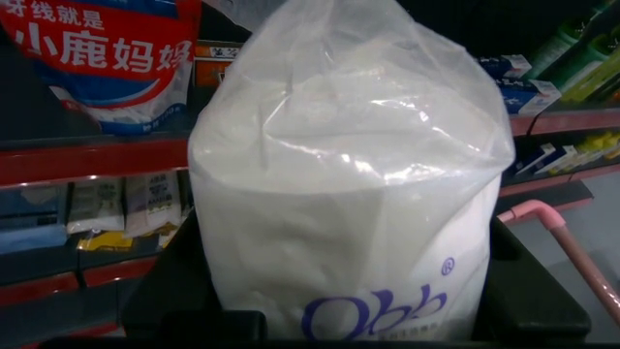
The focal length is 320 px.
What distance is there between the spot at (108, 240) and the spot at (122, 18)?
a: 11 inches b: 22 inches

b

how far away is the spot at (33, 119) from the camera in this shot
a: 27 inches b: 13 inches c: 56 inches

b

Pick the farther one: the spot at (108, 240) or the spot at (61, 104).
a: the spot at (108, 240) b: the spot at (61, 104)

a

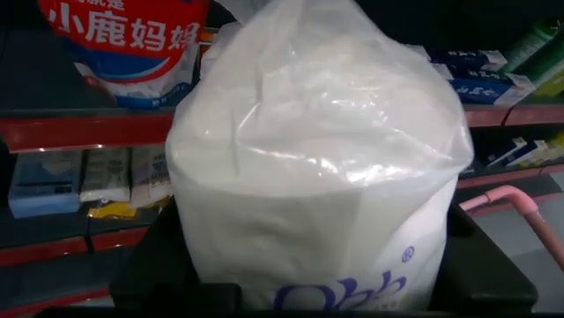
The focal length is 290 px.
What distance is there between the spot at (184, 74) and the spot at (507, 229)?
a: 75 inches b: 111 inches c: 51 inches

a

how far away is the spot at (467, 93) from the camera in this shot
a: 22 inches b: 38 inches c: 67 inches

a

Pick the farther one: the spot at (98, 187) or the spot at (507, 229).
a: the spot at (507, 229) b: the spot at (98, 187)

a

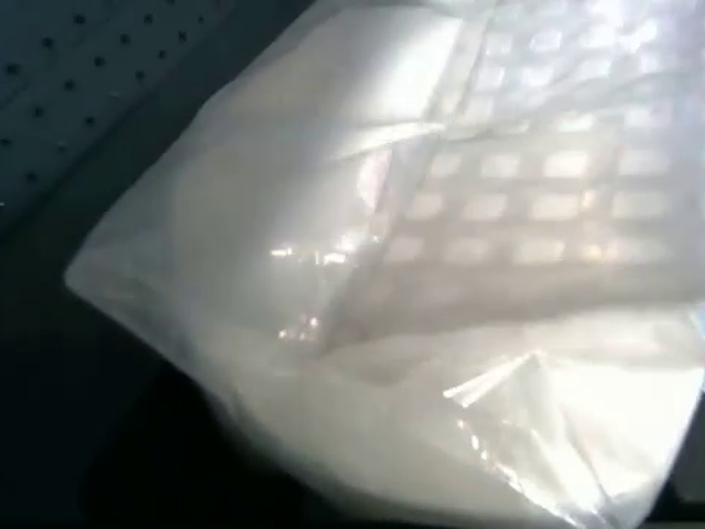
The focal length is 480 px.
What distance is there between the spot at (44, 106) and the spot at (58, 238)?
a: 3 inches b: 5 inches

a

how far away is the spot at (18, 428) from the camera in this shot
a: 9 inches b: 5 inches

a

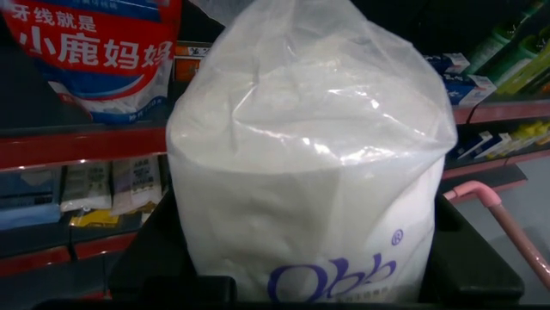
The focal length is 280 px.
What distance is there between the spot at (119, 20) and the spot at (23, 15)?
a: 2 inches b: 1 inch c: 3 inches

c

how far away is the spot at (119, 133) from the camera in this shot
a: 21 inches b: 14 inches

b

